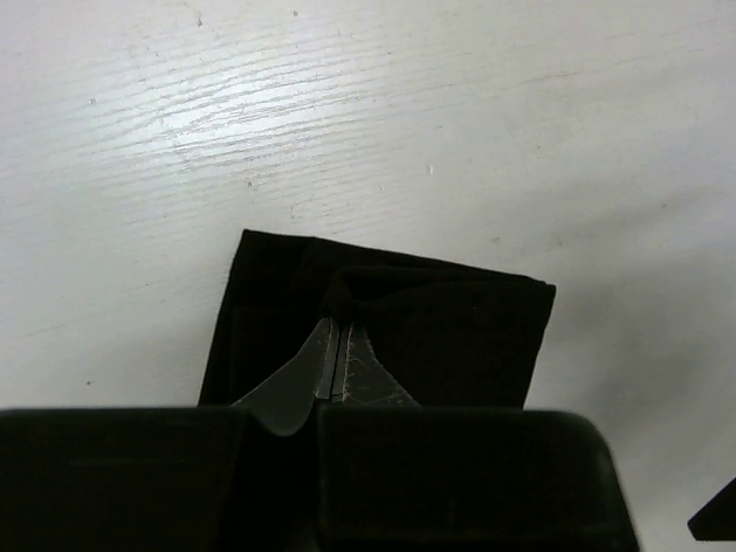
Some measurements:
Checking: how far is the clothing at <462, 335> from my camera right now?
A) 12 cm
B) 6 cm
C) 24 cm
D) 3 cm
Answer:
C) 24 cm
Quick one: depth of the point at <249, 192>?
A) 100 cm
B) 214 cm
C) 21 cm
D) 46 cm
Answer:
C) 21 cm
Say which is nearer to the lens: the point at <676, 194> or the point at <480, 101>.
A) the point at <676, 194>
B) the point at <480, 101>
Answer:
B) the point at <480, 101>
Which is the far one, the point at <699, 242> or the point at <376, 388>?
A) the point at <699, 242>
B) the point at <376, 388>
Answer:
A) the point at <699, 242>
